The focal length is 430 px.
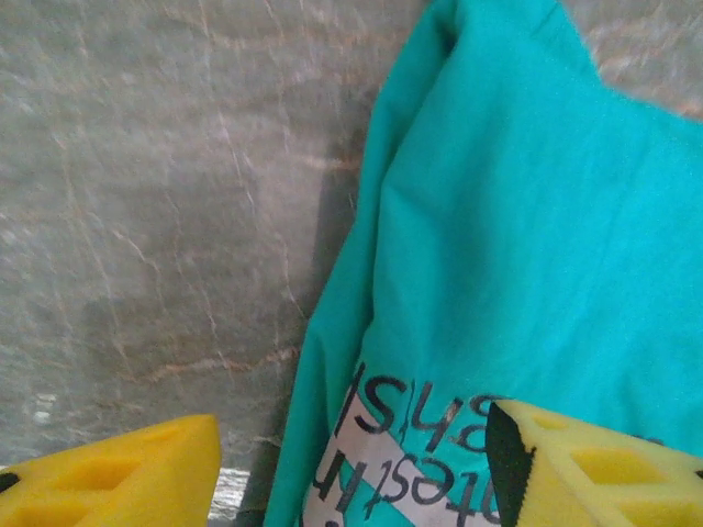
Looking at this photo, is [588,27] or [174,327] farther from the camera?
[588,27]

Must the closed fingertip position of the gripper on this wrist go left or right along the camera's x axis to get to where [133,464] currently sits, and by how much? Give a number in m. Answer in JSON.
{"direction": "left", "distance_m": 0.036}

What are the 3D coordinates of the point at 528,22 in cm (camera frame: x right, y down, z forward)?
(5.4, -7.2, 12.6)

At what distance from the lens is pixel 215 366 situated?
11.5cm

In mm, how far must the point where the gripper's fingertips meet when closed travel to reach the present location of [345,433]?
10

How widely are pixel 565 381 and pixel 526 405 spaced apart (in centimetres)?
4.7

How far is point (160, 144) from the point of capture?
0.10 meters

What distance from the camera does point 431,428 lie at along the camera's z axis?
4.40 inches

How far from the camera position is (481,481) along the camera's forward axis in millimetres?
116

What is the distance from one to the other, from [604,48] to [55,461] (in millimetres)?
186

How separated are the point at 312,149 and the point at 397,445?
0.260 ft

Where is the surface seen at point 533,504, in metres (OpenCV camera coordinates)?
(0.031, 0.040, 0.072)

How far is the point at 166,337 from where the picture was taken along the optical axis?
0.362 feet

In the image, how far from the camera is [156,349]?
4.32 inches

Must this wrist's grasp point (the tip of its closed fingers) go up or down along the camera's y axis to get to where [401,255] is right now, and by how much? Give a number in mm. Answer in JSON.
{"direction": "up", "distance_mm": 37}

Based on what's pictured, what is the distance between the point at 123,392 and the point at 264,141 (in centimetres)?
7.3

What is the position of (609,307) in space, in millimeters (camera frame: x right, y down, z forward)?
(80, 13, 131)

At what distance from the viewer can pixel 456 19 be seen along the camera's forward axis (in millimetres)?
112

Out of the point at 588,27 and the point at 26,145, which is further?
the point at 588,27

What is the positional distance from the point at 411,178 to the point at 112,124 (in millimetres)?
72

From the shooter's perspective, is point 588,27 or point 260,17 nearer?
point 260,17

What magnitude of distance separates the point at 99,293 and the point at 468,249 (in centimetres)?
9.2

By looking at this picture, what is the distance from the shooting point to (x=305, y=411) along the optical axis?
113 mm

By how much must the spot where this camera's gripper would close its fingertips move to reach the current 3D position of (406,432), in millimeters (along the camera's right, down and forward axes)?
(14, 8, 15)

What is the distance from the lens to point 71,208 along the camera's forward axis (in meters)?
0.10
